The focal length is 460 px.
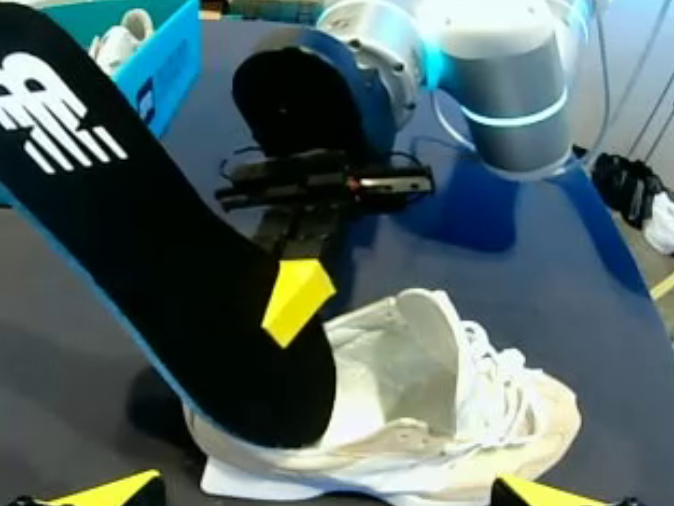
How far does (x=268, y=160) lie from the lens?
273 mm

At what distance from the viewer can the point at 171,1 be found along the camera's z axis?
59.8 cm

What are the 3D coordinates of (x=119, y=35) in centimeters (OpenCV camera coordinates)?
(-27.9, -29.3, 49.9)

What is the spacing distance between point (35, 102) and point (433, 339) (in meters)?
0.213

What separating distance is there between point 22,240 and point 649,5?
256.7 centimetres

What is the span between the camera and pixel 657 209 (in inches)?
75.58

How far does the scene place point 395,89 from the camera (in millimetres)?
306

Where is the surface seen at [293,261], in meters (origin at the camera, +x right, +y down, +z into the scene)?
(-0.020, 0.004, 0.215)

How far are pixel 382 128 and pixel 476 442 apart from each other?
0.195 m

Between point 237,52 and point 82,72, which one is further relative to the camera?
point 237,52

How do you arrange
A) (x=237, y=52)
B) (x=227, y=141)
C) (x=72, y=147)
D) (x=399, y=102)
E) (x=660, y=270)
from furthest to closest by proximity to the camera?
(x=660, y=270) > (x=237, y=52) > (x=227, y=141) > (x=399, y=102) > (x=72, y=147)

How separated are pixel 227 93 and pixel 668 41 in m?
2.319

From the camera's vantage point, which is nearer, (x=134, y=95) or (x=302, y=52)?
(x=302, y=52)

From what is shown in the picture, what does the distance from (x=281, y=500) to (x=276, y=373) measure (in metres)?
0.135

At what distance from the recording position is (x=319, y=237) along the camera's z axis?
225mm

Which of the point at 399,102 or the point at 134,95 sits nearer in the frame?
the point at 399,102

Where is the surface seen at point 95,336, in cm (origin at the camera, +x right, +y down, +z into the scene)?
(-20.4, 6.6, 34.2)

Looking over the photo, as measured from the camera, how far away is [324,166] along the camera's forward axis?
0.251m

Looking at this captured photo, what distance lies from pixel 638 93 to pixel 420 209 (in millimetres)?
2250

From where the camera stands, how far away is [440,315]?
0.218 metres

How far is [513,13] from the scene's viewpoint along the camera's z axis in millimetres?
300

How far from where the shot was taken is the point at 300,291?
0.208m

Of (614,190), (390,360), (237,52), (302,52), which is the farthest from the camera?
(614,190)
